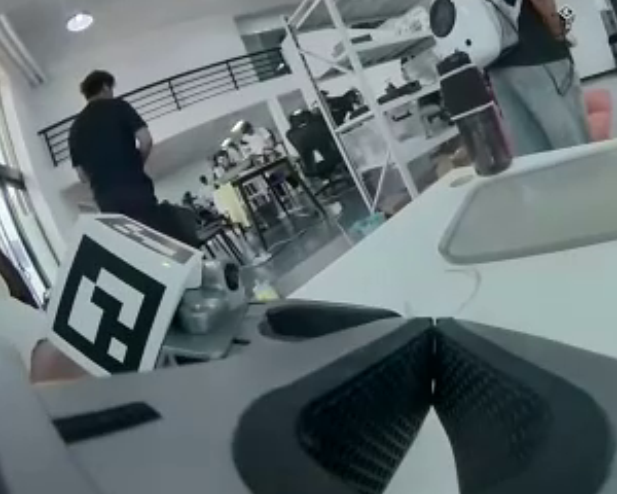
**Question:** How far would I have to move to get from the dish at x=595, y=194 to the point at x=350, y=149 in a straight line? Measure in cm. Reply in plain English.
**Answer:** distance from the dish at x=595, y=194 to the point at x=350, y=149 is roughly 225.9 cm

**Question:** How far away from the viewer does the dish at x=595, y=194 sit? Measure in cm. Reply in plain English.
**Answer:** The depth of the dish at x=595, y=194 is 27.0 cm.

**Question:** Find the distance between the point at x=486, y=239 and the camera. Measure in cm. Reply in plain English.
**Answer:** Relative to the camera, the point at x=486, y=239 sits at a depth of 34.8 cm.

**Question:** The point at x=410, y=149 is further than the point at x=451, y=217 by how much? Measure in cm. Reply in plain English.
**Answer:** The extra depth of the point at x=410, y=149 over the point at x=451, y=217 is 150.5 cm.

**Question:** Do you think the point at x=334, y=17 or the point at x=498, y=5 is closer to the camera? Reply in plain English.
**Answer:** Between the point at x=334, y=17 and the point at x=498, y=5, the one more in the foreground is the point at x=498, y=5.

